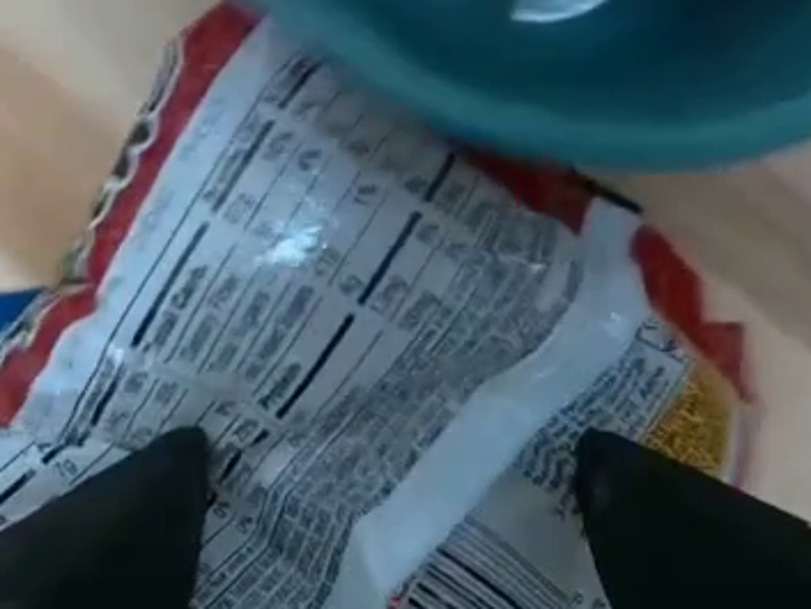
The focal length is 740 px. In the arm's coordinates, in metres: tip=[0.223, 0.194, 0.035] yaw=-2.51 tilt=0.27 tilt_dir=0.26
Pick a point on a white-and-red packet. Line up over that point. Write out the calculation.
White-and-red packet: at (364, 398)
Where the gripper would land: (433, 362)
Error right in the image ≈ -0.005 m
Error up in the image ≈ 0.010 m (measured parallel to the ground, though from here the point appears below the landing spot)
Image right, in the arm's axes = (cos(yaw), sin(yaw)) = (cos(-2.51), sin(-2.51)) = (-0.807, -0.590)
Image up, in the arm's axes = (-sin(yaw), cos(yaw)) = (0.590, -0.807)
Move = error right · image right + error up · image up = -0.005 · (-0.807, -0.590) + 0.010 · (0.590, -0.807) = (0.010, -0.005) m
Goal = tip + move = (0.223, 0.194) + (0.010, -0.005) = (0.233, 0.189) m
Distance to move = √(0.010² + (-0.005)²) = 0.011 m
Lined up already (within 0.02 m)? 0.011 < 0.02, so yes
